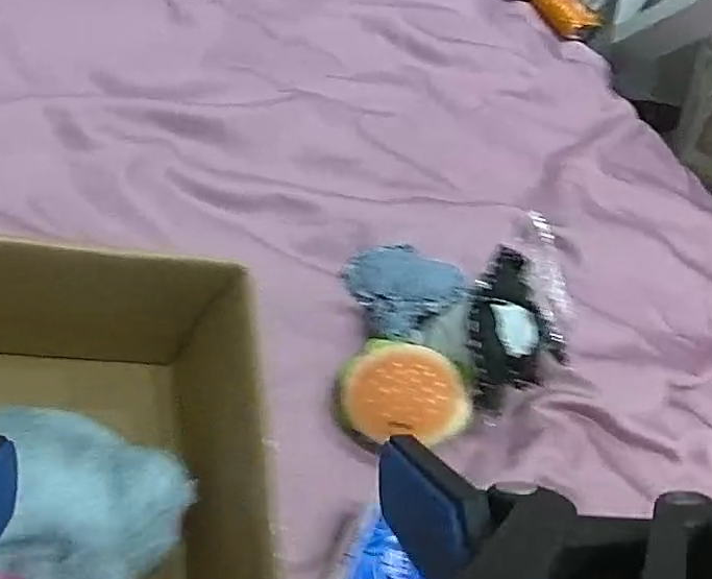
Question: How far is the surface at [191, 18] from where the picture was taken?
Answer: 440 millimetres.

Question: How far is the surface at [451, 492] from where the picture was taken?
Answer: 114 millimetres.

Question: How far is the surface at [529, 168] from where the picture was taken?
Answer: 535 millimetres.

